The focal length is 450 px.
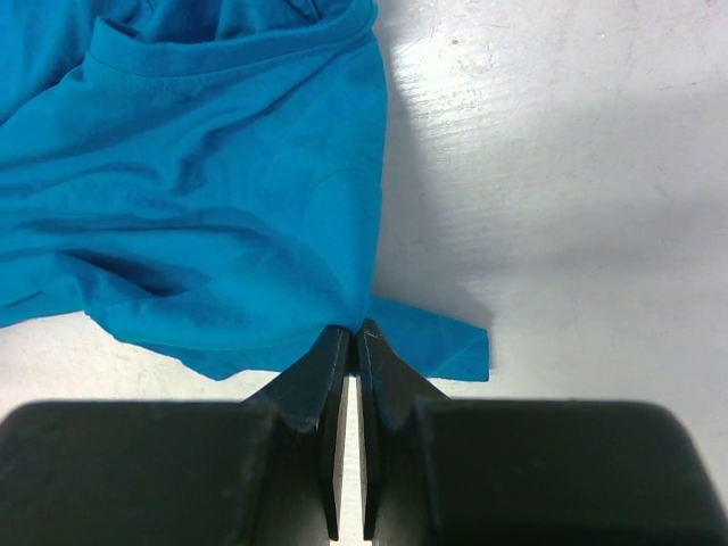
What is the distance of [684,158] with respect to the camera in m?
0.17

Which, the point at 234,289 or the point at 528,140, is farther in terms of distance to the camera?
the point at 234,289

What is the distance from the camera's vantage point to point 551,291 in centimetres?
19.6

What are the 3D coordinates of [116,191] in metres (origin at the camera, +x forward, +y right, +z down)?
(0.223, -0.123, -0.040)

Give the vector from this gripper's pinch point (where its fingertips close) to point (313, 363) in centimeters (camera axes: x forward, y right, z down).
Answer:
(-4.9, -0.8, 0.2)

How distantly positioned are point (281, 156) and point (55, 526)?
18.4 centimetres

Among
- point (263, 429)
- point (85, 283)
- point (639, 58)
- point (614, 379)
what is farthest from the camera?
point (85, 283)

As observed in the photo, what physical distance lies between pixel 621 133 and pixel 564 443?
6.96 inches

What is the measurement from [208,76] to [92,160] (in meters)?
0.08

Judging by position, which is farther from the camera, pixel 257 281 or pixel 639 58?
pixel 257 281

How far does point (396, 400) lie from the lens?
3.11 inches

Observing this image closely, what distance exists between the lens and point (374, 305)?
8.10 inches

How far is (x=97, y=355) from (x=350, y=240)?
21.3 centimetres

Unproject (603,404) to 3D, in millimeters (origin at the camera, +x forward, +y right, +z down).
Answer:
(34, 18, 10)

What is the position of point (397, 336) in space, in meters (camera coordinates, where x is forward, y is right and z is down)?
(0.200, 0.016, 0.029)

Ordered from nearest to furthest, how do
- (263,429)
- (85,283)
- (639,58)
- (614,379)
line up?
1. (263,429)
2. (639,58)
3. (614,379)
4. (85,283)

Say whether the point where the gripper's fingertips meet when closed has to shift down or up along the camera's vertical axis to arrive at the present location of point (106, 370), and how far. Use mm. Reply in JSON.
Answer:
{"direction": "down", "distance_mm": 46}

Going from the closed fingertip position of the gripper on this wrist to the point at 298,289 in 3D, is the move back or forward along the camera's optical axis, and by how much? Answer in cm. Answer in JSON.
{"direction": "forward", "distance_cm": 4.4}

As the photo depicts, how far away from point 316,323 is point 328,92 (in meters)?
0.10

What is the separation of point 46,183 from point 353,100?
0.17 m

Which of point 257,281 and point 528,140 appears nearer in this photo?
point 528,140

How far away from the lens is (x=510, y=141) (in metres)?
0.18

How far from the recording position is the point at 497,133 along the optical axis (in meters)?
0.18

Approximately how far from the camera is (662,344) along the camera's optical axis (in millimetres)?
189

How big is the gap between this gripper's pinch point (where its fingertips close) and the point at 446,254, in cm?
7.4

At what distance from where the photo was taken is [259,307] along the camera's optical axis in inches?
8.07

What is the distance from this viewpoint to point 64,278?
245 millimetres
